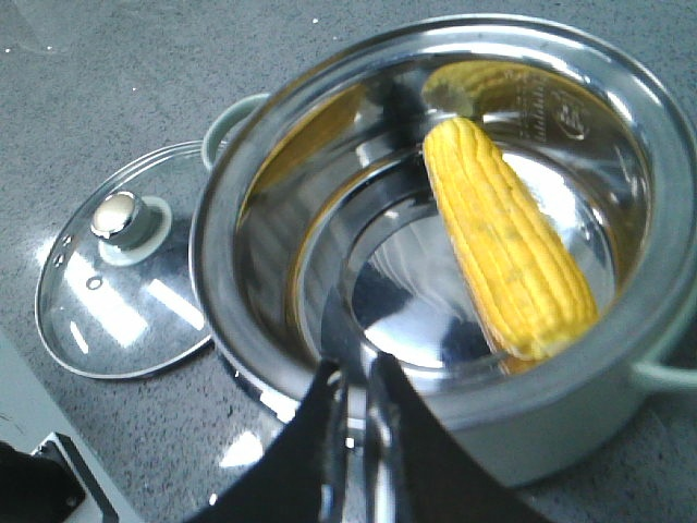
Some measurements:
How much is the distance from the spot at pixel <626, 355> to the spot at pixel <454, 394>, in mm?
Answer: approx. 61 millimetres
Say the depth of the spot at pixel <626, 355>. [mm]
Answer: approx. 189 millimetres
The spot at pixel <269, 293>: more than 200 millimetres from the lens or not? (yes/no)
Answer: yes
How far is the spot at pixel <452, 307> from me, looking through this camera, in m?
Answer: approx. 0.319 metres
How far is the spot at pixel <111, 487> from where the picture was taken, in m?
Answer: approx. 0.364 metres
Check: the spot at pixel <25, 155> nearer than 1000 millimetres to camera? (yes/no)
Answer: yes
